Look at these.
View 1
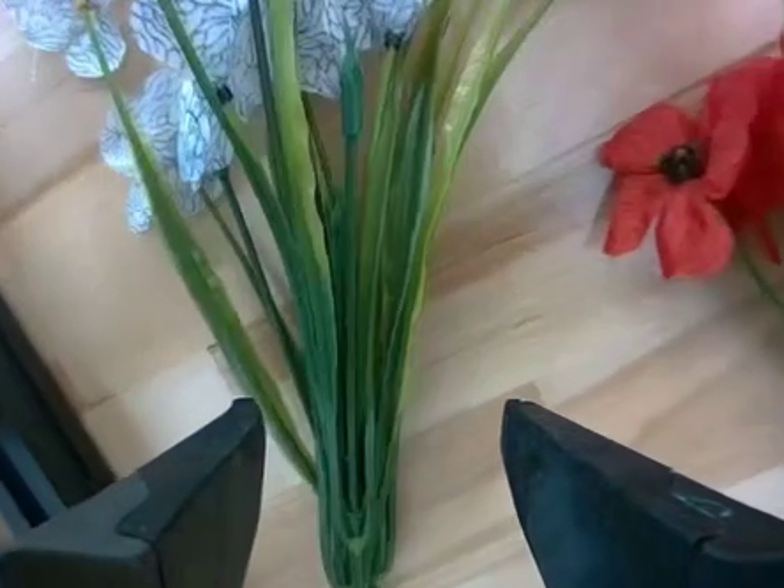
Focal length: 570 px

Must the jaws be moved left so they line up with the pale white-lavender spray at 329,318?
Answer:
yep
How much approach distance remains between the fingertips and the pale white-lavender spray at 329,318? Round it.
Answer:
approx. 1 inch
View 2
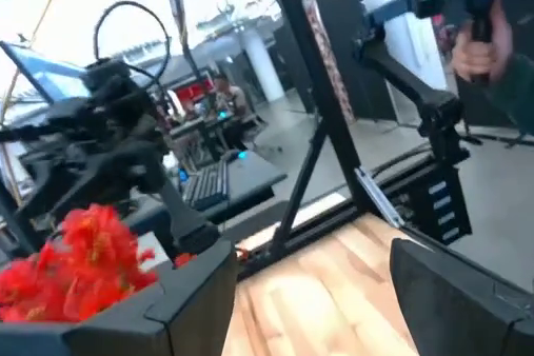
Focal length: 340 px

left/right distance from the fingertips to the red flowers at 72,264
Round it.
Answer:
left: 6 inches
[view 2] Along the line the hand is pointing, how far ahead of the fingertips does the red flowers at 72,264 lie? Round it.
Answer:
approx. 4 inches
